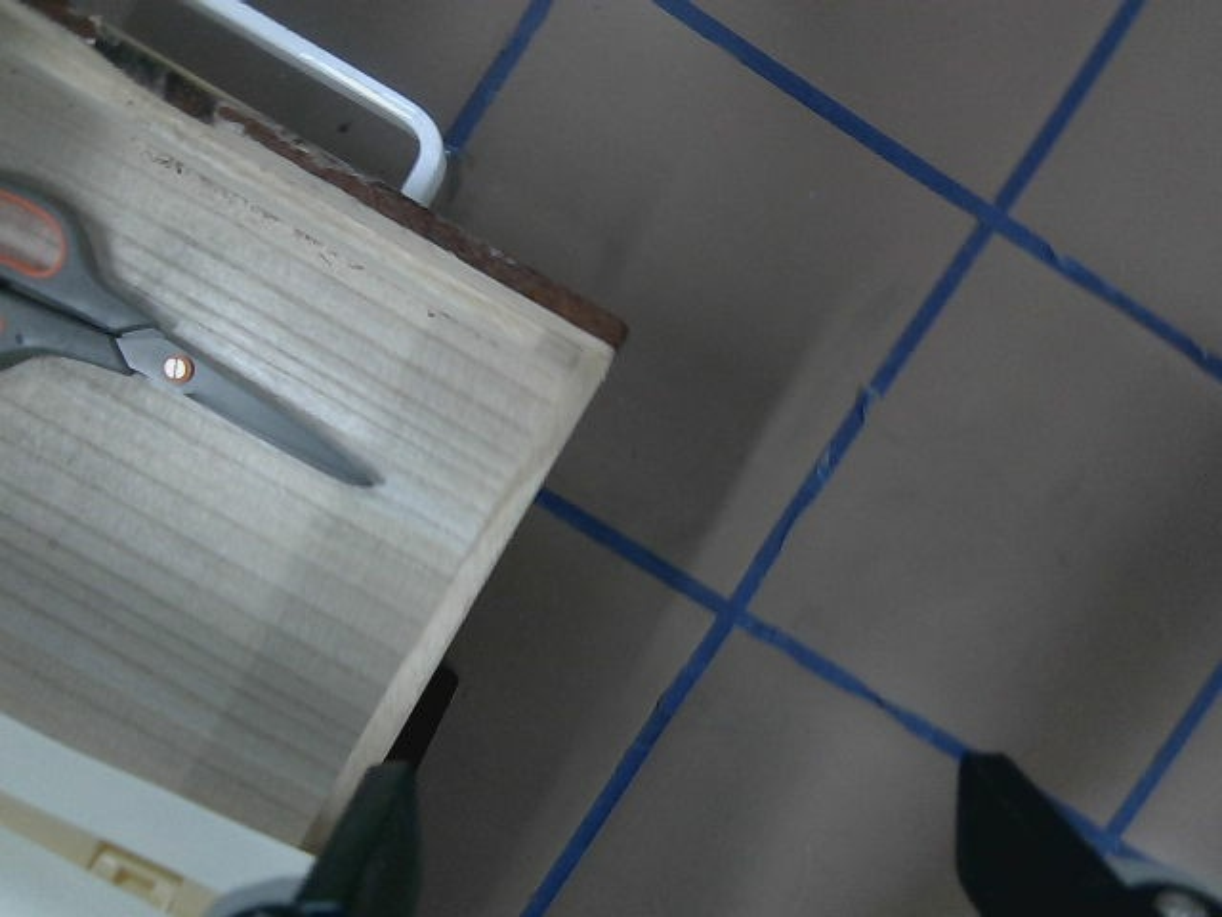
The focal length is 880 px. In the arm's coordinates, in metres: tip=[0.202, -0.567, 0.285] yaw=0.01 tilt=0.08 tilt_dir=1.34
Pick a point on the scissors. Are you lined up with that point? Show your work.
Scissors: pixel (58, 306)
Where the gripper would land: (630, 561)
Error right in the picture: about -0.211 m
Error up in the picture: about 0.113 m
Picture right, in the arm's axes = (cos(yaw), sin(yaw)) = (cos(0.01), sin(0.01)) = (1.000, 0.010)
Picture up, in the arm's axes = (-sin(yaw), cos(yaw)) = (-0.010, 1.000)
Move = error right * picture right + error up * picture up = -0.211 * (1.000, 0.010) + 0.113 * (-0.010, 1.000) = (-0.212, 0.111) m
Target = tip + move = (0.202, -0.567) + (-0.212, 0.111) = (-0.010, -0.456) m
Distance to move = sqrt((-0.212)^2 + 0.111^2) = 0.239 m
Lined up (within 0.02 m)? 0.239 >= 0.02, so no
